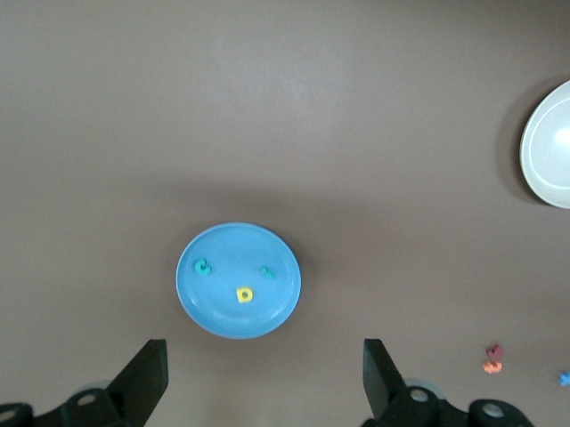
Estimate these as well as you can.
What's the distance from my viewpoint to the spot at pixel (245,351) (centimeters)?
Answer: The depth is 60.6 cm.
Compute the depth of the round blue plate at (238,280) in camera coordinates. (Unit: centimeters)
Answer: Looks like 56.9 cm.
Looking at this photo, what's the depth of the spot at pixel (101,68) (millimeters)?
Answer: Around 490 mm.
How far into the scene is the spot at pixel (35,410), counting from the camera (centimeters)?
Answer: Approximately 62.6 cm.
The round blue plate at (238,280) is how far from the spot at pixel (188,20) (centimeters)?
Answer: About 39.4 cm.
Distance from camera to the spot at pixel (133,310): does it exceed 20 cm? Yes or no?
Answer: yes
